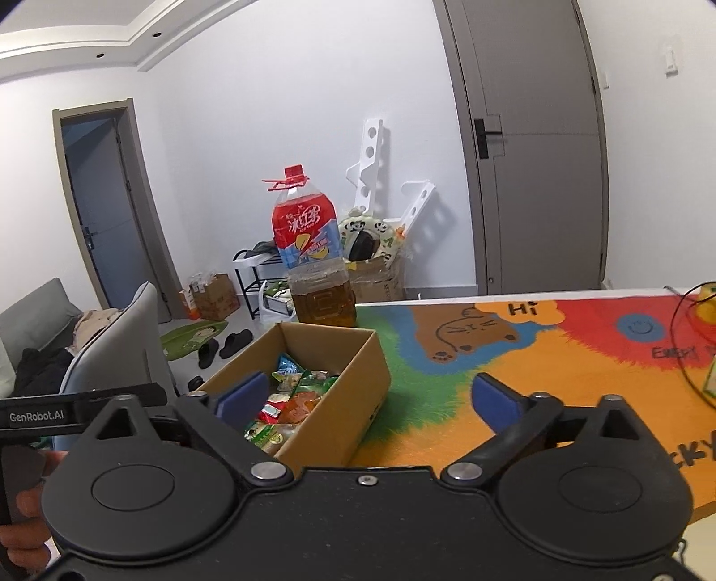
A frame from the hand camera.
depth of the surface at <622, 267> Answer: Roughly 1.45 m.
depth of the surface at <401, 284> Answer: Roughly 2.06 m.
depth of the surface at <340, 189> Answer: Roughly 2.02 m.
